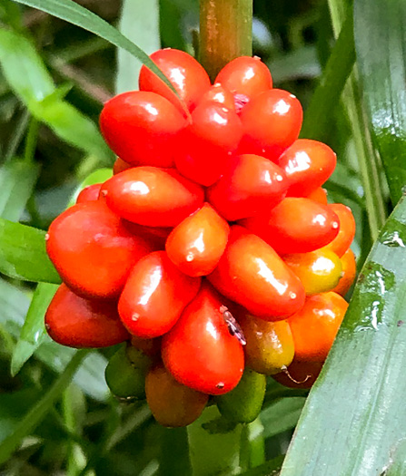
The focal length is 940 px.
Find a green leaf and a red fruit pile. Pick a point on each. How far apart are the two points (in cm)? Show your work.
Green leaf: pixel (331, 84), depth ≈ 17.0 cm
Red fruit pile: pixel (206, 234), depth ≈ 12.6 cm
Gap in the image plane ≈ 3.5 cm
Depth gap = 17.0 - 12.6 = 4.4 cm
Straight-line distance = sqrt(gap in the image plane^2 + depth gap^2) = sqrt(3.5^2 + 4.4^2) = 5.6 cm
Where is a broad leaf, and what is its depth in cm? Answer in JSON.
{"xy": [33, 326], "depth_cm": 16.0}
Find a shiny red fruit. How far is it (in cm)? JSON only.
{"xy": [203, 347], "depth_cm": 12.8}
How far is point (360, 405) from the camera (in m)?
0.127
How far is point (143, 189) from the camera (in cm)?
12.6
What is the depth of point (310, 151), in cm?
13.7
